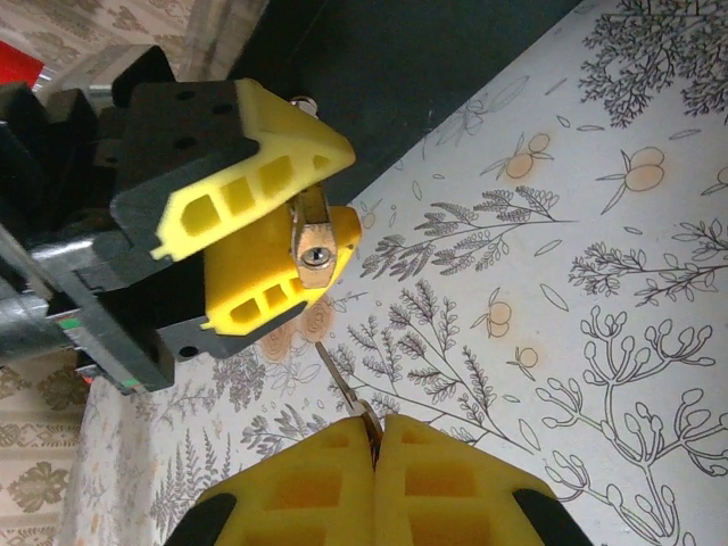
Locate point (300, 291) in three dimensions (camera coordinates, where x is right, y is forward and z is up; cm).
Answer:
(-2.4, 15.8, -0.7)

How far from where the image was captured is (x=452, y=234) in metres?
0.197

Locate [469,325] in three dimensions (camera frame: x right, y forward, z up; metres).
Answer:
(0.041, 0.179, -0.021)

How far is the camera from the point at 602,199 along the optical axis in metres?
0.150

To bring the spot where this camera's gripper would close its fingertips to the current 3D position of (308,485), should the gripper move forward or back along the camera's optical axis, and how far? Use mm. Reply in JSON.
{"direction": "back", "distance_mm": 20}

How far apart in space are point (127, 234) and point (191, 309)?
39mm

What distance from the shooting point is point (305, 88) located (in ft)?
0.609

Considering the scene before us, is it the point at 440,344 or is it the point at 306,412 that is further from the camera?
the point at 306,412

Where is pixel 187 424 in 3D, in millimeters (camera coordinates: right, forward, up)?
(-146, 357, -123)

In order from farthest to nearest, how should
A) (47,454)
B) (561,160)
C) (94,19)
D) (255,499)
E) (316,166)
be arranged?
(47,454) > (94,19) > (561,160) > (316,166) > (255,499)

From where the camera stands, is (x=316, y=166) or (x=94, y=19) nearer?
(x=316, y=166)

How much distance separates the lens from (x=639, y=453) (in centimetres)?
12.5

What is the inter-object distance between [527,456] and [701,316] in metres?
0.068

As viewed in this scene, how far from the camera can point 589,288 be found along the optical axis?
0.481ft

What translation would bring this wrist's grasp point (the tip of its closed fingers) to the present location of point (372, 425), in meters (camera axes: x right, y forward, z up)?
(0.000, -0.008, 0.006)

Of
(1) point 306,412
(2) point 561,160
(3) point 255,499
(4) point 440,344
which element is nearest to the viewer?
(3) point 255,499

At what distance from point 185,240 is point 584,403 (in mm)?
129

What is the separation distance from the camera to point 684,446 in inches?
4.64

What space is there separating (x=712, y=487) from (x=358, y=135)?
0.183 metres

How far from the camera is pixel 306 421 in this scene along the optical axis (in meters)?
0.242

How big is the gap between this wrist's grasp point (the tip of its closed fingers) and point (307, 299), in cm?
7.8

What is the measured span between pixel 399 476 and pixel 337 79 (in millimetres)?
162

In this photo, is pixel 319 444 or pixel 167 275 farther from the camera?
pixel 167 275

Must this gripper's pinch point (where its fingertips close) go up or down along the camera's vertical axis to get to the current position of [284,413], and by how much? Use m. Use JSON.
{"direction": "down", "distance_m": 0.047}

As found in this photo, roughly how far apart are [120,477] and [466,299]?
1.456ft

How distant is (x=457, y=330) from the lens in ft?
0.597

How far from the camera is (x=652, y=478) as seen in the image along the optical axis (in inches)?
4.77
